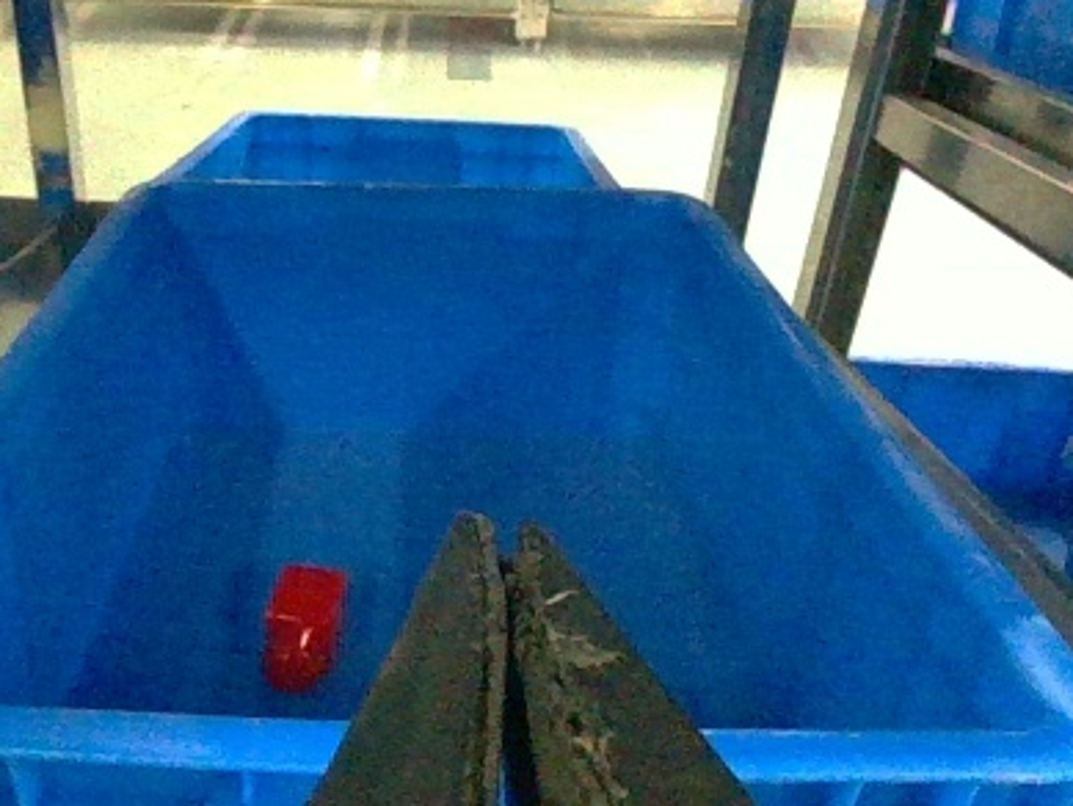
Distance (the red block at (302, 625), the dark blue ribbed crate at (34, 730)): 0.232 m
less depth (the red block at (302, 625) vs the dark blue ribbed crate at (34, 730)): the dark blue ribbed crate
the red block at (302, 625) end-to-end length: 0.057 m
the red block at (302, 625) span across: 0.034 m
